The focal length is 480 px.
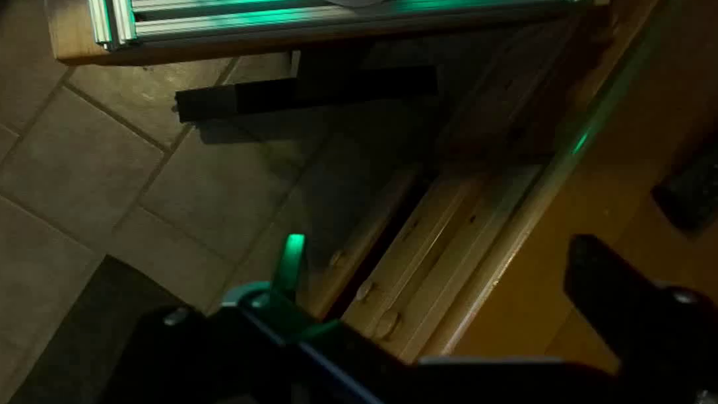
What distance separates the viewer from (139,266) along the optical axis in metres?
1.257

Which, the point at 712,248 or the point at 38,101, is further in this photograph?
the point at 38,101

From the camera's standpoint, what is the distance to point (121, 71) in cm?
120.9

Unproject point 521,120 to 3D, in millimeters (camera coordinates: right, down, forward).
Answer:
(255, -128, 766)

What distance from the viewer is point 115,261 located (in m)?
1.245

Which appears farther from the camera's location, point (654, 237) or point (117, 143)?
point (117, 143)

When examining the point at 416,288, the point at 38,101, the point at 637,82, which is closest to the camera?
the point at 637,82

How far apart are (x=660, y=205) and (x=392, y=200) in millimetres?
606

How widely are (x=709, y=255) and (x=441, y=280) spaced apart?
0.270 metres

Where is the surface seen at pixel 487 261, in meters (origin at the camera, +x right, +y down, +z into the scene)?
(0.129, 0.060, 0.491)

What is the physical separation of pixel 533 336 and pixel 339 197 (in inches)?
35.24

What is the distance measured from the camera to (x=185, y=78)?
1236 mm

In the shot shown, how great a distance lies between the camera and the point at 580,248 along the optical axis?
0.154 meters

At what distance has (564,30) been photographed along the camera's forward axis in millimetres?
847

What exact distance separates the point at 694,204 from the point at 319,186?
95.0 centimetres

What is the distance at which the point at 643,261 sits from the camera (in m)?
0.480

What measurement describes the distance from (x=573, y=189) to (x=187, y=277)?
106.9 centimetres

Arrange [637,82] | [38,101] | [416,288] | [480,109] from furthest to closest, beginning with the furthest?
1. [38,101]
2. [480,109]
3. [416,288]
4. [637,82]

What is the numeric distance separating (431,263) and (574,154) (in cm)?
26.9

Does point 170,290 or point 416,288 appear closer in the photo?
point 416,288

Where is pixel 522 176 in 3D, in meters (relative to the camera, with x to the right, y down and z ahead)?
(0.193, -0.030, 0.577)

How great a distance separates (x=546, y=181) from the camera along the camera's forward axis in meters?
0.476

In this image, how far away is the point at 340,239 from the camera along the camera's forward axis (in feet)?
4.361
